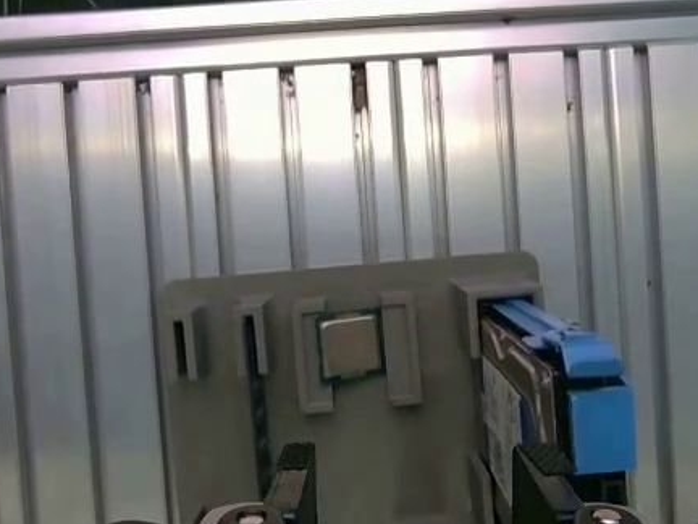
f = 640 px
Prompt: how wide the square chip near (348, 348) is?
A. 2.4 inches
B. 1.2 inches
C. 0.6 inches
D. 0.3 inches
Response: B

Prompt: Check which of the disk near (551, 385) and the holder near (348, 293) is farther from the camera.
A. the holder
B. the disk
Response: A

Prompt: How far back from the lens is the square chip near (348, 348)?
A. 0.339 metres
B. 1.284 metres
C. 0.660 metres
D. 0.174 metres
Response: A

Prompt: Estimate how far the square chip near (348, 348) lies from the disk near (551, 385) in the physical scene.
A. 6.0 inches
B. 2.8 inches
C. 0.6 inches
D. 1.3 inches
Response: A

